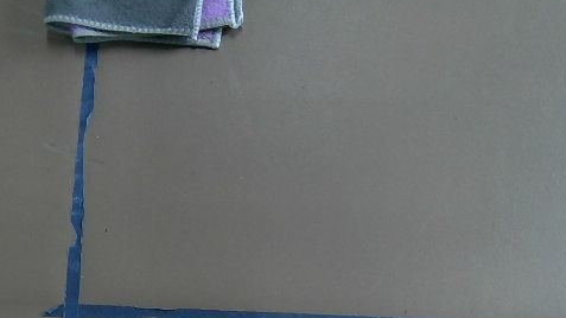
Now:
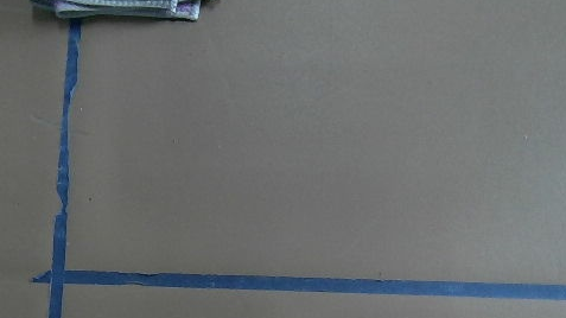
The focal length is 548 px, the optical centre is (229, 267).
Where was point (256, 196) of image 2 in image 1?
[279, 230]
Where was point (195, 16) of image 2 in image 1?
[216, 44]
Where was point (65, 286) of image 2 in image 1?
out of view
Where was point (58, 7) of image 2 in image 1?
[75, 32]
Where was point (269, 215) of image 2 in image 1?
[292, 250]
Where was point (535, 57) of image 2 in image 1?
[562, 94]
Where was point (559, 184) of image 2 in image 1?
out of view
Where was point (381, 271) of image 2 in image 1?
[406, 309]
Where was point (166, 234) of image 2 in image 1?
[185, 268]
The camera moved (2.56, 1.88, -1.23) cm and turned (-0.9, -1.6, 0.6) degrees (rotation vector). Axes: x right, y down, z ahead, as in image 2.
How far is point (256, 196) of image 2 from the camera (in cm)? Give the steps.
Match in image 1: (279, 230)
Lens distortion: small
Without the rotation = (279, 230) rotated by (0.9, 1.6, -0.6) degrees = (294, 221)
Disparity in x = 294 - 256 = 38 px
Pixels from centre = 294 - 229 = 65 px
Depth = (focal length · move right - pixels from centre · move ahead) / disparity = (548 · 2.56 - 65 · (-1.23)) / 38 = (1402.88 - (-79.95)) / 38 = 1482.83 / 38 = 39.0 cm
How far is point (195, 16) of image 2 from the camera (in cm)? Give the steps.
Match in image 1: (216, 44)
Lens distortion: small
Without the rotation = (216, 44) rotated by (0.9, 1.6, -0.6) degrees = (229, 34)
Disparity in x = 229 - 195 = 34 px
Pixels from centre = 229 - 229 = 0 px
Depth = (focal length · move right - pixels from centre · move ahead) / disparity = (548 · 2.56 - 0 · (-1.23)) / 34 = (1402.88 - 0) / 34 = 1402.88 / 34 = 41.3 cm
